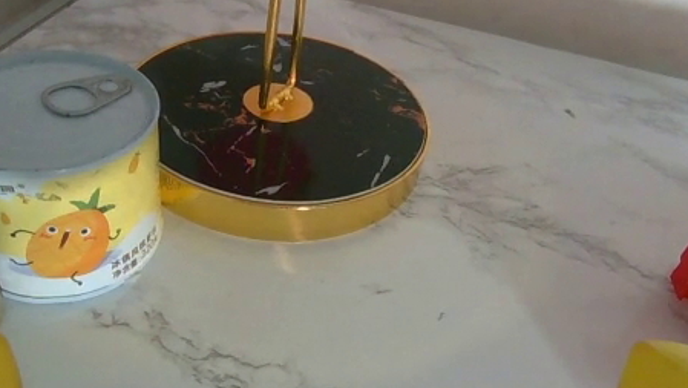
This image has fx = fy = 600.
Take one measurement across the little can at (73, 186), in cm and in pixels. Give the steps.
Real size: about 9.4 cm
Edge pixels: (36, 50), (103, 291)
Size in the image = sqrt((103 - 36)^2 + (291 - 50)^2) = 250 px
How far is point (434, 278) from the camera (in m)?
0.253
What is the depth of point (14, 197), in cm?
18.6
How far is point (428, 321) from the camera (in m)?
0.235
